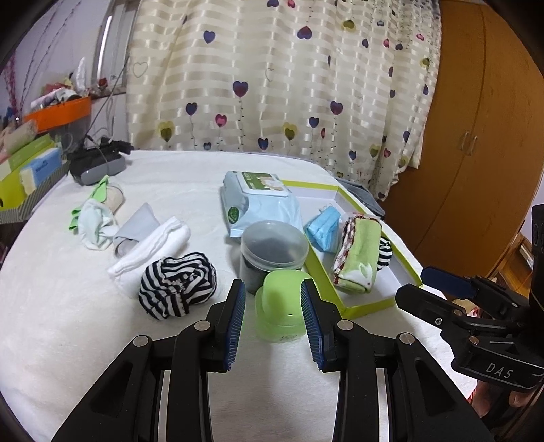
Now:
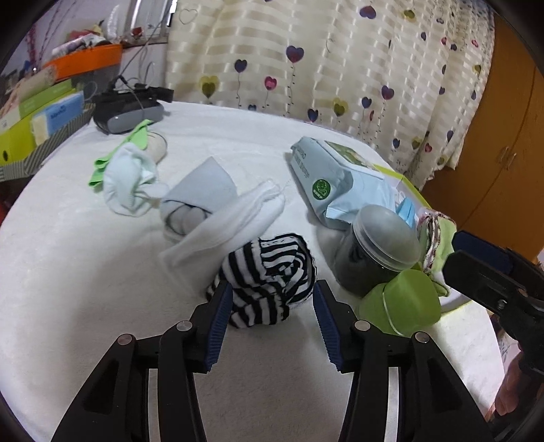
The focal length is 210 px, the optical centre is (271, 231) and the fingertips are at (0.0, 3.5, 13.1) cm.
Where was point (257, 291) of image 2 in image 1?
[164, 291]
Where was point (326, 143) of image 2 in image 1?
[242, 174]
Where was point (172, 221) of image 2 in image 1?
[119, 251]
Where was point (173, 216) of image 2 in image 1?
[119, 247]
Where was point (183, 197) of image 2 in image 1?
[124, 234]
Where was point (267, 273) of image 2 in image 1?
[167, 278]
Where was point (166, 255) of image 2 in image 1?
[110, 271]
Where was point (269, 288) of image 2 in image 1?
[172, 289]
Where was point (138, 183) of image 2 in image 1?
[100, 226]
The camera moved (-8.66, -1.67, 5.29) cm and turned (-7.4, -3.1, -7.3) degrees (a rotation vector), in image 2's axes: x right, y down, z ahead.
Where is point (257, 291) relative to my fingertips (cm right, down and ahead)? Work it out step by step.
In image 1: (164, 291)
Lens distortion: too large to triangulate
Estimated depth ~ 13.0 cm
Right of the camera ~ -0.9 cm
Down from the camera ~ 3.9 cm
From the fingertips = (right, down, depth) - fingertips = (-0.9, 3.9, 13.0) - (0.0, 3.5, 13.1) = (-0.9, 0.4, -0.1) cm
Between the fingers? yes
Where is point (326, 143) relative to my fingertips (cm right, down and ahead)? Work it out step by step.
In image 1: (242, 174)
Lens distortion: too large to triangulate
Estimated depth ~ 24.7 cm
Right of the camera ~ 7.1 cm
Down from the camera ~ -11.2 cm
From the fingertips = (right, down, depth) - fingertips = (7.1, -11.2, 24.7) - (0.0, 3.5, 13.1) = (7.1, -14.7, 11.6) cm
Between the fingers? no
